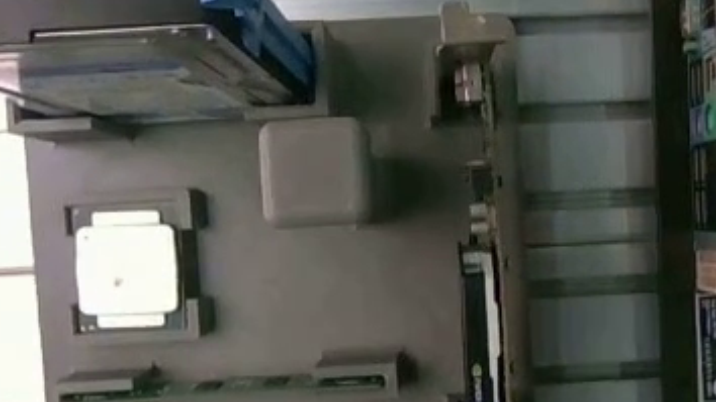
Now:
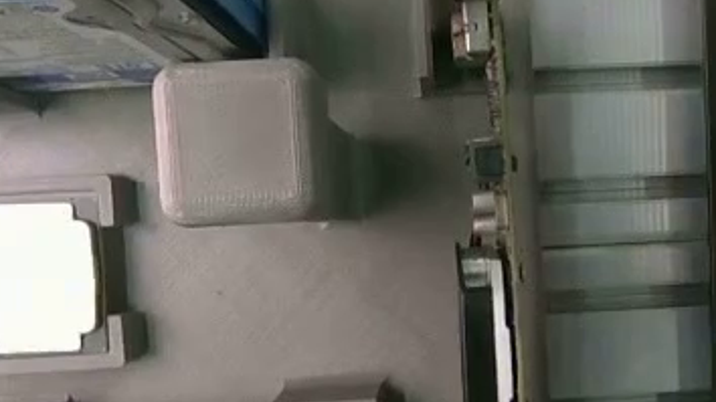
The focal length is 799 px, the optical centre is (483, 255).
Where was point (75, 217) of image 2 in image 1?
[162, 221]
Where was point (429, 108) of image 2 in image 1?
[437, 135]
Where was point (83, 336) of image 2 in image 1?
[167, 315]
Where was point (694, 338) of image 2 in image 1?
[648, 318]
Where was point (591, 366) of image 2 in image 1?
[566, 340]
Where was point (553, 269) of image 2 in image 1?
[535, 263]
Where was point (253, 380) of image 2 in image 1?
[297, 351]
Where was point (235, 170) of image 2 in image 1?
[314, 191]
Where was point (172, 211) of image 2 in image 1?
[273, 218]
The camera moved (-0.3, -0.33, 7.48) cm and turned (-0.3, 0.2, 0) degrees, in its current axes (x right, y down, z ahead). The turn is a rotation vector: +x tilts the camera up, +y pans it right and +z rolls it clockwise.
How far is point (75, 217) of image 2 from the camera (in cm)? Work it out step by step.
In image 1: (162, 221)
Lens distortion: small
Corrected for the turn = (162, 221) rotated by (0.3, -0.2, 0) degrees = (159, 217)
Disparity in x = 159 − 75 = 84 px
Pixels from centre = 159 − 483 = -324 px
Depth = (focal length × move right − pixels from centre × move ahead) ÷ disparity = (799 × (-0.3) − (-324) × 7.48) ÷ 84 = (-239.7 − (-2423.52)) ÷ 84 = 2183.82 ÷ 84 = 26.0 cm
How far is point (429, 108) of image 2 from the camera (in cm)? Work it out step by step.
In image 1: (437, 135)
Lens distortion: small
Corrected for the turn = (437, 135) rotated by (0.3, -0.2, 0) degrees = (434, 131)
Disparity in y = 131 − 108 = 23 px
Pixels from centre = 131 − 255 = -124 px
Depth = (focal length × move down − pixels from centre × move ahead) ÷ disparity = (799 × (-0.33) − (-124) × 7.48) ÷ 23 = (-263.67 − (-927.52)) ÷ 23 = 663.85 ÷ 23 = 28.9 cm
